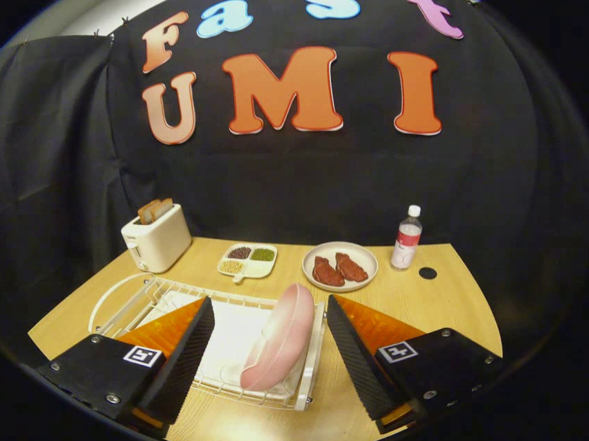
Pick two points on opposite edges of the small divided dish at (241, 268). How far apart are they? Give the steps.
True size ≈ 15.4 cm
Opposite edges: (217, 263), (274, 263)
Size in pixels = 274 - 217 = 57 px
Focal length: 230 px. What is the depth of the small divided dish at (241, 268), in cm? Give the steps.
Distance from the camera = focal length · true size / size in pixels = 230 · 15.4 / 57 = 62.1 cm
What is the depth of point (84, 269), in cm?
75.5
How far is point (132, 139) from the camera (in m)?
0.820
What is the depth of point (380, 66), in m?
0.440
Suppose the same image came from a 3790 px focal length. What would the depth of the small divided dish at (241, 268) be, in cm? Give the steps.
Distance from the camera = focal length · true size / size in pixels = 3790 · 15.4 / 57 = 1024.0 cm
